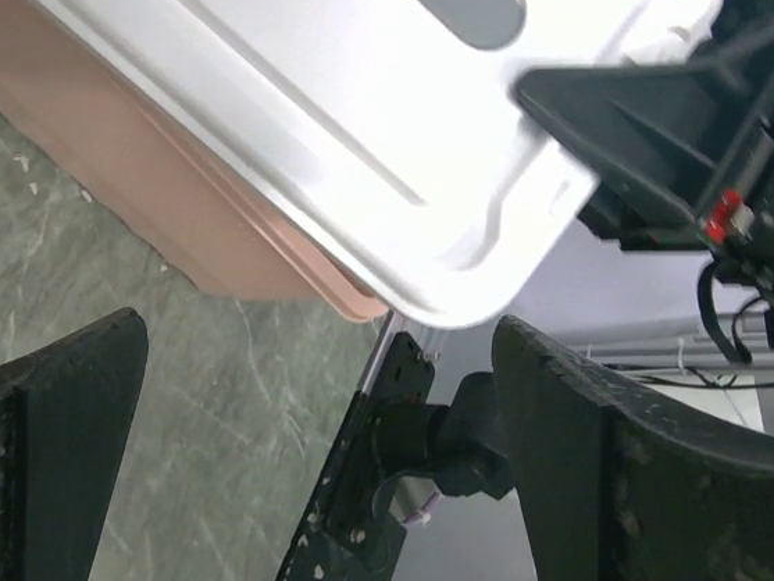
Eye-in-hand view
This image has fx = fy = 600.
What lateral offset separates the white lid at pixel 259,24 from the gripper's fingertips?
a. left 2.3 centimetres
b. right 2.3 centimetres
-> a
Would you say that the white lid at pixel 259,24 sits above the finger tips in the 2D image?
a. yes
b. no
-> a
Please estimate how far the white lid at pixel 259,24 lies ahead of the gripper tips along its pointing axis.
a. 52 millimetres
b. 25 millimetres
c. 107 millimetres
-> c
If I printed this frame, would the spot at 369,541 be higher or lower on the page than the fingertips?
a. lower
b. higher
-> a
